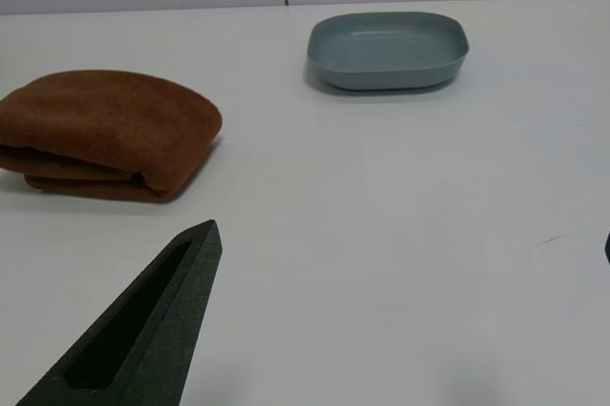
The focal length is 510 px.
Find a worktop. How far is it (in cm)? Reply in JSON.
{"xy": [411, 310], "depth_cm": 24.3}
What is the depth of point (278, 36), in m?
0.51
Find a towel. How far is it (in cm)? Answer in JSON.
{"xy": [92, 130], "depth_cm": 28.5}
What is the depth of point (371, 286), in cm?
25.5
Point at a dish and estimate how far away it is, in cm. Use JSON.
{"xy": [388, 49], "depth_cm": 46.7}
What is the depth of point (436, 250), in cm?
27.3
